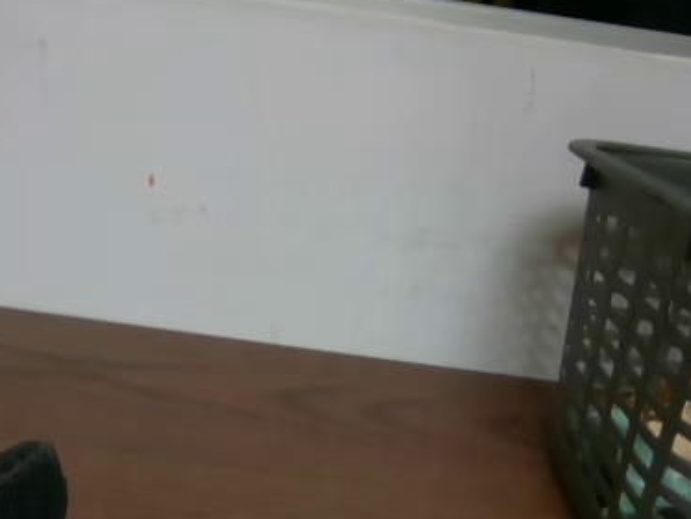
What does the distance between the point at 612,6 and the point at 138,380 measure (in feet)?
1.966

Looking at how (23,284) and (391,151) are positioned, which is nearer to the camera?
(391,151)

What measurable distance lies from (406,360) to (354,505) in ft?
0.799

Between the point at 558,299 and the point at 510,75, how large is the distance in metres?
0.244

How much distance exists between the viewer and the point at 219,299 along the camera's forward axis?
66.6 cm

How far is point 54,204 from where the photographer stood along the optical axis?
2.091 ft

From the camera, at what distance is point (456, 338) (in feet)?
2.203

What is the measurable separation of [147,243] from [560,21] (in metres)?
0.480

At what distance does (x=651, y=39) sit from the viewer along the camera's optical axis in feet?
1.943

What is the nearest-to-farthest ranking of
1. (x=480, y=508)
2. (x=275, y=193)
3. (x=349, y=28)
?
(x=480, y=508), (x=349, y=28), (x=275, y=193)

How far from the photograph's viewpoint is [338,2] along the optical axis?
0.572 metres

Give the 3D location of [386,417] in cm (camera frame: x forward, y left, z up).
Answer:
(57.0, -3.9, -15.0)

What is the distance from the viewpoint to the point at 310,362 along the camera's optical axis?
649 mm

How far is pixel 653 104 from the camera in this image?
22.93 inches

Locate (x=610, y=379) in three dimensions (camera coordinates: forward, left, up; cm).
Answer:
(41.8, -18.5, -8.4)

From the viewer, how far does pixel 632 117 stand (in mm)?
587

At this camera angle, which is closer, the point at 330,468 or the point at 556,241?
the point at 330,468

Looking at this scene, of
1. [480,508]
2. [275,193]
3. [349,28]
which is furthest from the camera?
[275,193]

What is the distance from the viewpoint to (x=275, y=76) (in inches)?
23.05

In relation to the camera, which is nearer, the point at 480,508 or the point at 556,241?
the point at 480,508

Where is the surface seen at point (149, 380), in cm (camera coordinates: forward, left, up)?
(57.9, 18.9, -11.7)

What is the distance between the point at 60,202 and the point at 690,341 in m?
0.590

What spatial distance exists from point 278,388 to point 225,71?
1.030ft
